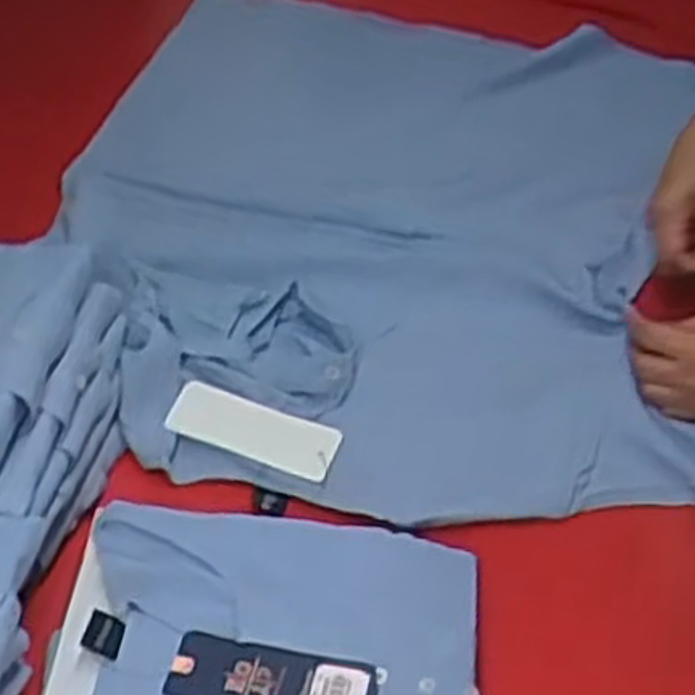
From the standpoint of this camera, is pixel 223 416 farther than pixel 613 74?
No

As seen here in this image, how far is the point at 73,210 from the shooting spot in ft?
3.166

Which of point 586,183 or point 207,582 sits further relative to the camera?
point 586,183

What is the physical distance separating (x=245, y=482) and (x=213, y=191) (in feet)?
1.009

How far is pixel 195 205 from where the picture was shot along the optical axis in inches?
38.87

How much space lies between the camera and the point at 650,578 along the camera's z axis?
75.2cm

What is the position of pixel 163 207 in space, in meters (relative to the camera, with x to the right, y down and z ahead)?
(-0.155, -0.118, 0.981)

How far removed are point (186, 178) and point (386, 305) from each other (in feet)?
0.752

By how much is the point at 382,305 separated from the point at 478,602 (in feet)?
0.873

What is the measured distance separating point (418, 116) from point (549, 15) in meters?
0.250

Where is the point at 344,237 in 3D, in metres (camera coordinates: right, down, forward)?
(-0.002, -0.090, 0.949)

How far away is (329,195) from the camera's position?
97.6cm

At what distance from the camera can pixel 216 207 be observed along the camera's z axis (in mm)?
991

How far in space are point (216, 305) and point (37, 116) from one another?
33.98 inches

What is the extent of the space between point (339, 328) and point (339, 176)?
0.168 m

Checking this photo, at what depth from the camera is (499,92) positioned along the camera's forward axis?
108.1 centimetres

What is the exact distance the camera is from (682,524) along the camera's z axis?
781 millimetres

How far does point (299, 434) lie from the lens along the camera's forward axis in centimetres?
82.8

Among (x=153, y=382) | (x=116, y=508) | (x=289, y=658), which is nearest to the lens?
(x=289, y=658)

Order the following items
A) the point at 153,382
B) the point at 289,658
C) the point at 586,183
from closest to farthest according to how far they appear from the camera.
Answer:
1. the point at 289,658
2. the point at 153,382
3. the point at 586,183

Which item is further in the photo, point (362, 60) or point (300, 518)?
point (362, 60)

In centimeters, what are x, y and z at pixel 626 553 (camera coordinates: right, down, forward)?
(18.8, 13.9, 75.9)

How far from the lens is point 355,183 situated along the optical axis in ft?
3.229
